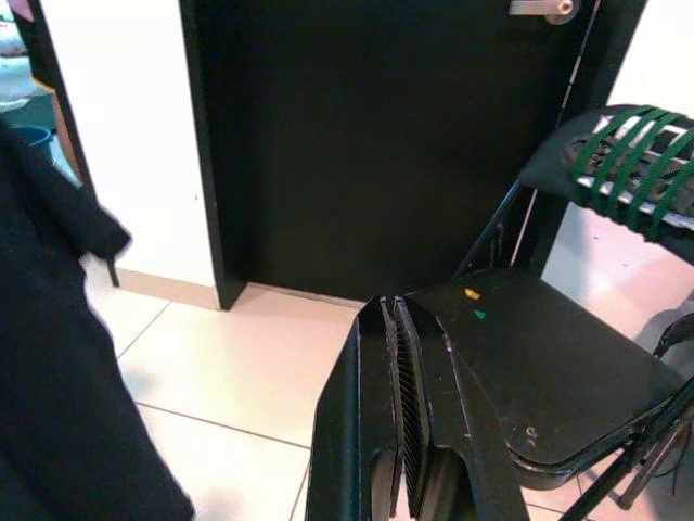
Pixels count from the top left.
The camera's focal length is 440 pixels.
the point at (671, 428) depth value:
549 millimeters
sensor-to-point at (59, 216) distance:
296 millimeters
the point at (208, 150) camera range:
955 millimeters
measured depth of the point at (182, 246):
1064 millimeters
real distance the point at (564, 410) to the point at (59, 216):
587 millimeters
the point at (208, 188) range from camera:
993 millimeters
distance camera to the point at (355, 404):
71 millimeters
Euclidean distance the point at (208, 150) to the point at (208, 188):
87 millimeters
